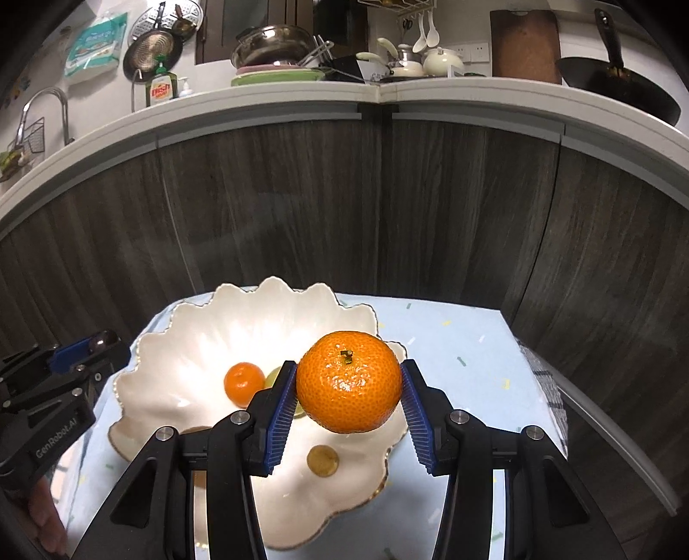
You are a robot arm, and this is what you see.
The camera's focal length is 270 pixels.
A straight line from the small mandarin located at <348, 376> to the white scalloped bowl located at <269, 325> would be 23.3 cm long.
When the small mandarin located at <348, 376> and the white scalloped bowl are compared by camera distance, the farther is the white scalloped bowl.
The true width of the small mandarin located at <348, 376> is 4.2 cm.
